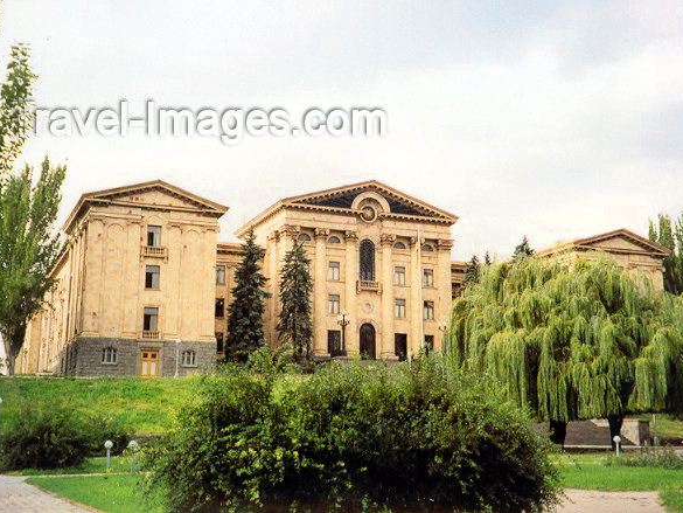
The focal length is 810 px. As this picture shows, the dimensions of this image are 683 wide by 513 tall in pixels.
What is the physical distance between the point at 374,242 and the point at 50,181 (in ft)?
84.0

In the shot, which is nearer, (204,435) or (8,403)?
(204,435)

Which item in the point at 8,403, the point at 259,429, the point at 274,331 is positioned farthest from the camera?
the point at 274,331

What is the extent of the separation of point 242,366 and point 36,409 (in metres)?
13.2

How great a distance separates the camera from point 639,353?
2700 centimetres

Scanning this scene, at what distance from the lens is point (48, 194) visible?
49.6 meters

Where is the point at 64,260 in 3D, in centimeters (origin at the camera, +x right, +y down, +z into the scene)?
(-2261, 28, 6637)

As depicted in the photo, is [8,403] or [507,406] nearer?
[507,406]

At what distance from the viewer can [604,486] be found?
1592 centimetres

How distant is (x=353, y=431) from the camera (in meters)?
10.1

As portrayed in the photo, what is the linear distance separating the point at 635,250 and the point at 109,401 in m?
44.2

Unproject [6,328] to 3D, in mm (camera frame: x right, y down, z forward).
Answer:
(-20179, 4359, 48943)

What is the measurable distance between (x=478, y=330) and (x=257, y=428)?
1952 centimetres

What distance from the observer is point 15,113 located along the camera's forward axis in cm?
1554

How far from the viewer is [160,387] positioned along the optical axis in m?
41.1

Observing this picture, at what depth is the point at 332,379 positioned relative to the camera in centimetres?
1089

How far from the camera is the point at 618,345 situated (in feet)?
89.2

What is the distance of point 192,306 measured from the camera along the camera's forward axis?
5508 cm

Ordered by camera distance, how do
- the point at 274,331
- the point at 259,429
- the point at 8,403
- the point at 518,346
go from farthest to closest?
1. the point at 274,331
2. the point at 8,403
3. the point at 518,346
4. the point at 259,429

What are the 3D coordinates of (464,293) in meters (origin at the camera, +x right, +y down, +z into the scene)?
(4.77, 1.45, 31.45)

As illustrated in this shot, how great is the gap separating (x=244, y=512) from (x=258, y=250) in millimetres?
47620

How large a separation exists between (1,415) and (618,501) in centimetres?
2756

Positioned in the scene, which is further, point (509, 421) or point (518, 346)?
point (518, 346)
